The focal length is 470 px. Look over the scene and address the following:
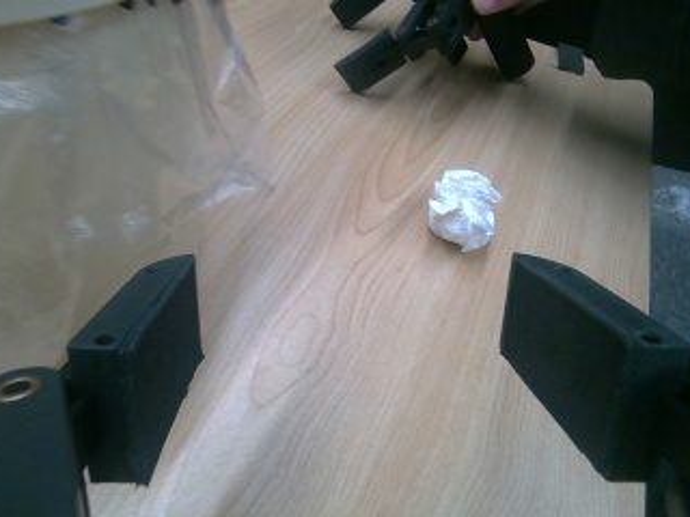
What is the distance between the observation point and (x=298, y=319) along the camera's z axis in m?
0.186

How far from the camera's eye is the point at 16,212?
0.284 feet

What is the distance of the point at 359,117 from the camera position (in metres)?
0.288

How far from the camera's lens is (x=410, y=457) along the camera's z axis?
15.9 centimetres

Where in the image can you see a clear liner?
(9, 162)

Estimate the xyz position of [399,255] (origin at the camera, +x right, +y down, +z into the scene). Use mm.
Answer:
(25, -1, 219)

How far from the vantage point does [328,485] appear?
14.8 centimetres

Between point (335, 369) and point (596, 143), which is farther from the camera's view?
point (596, 143)

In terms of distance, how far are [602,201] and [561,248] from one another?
2.23 inches

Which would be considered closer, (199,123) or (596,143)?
(199,123)

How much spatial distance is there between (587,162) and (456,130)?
0.272 feet

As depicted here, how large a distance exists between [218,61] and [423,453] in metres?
0.143

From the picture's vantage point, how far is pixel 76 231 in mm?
95

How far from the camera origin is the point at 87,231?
0.097 m

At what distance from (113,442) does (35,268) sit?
49 millimetres

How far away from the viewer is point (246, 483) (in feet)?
0.470

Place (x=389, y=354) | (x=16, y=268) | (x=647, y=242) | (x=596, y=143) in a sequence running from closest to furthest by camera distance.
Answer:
(x=16, y=268) < (x=389, y=354) < (x=647, y=242) < (x=596, y=143)

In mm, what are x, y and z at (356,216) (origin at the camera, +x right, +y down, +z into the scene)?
(5, -21, 230)
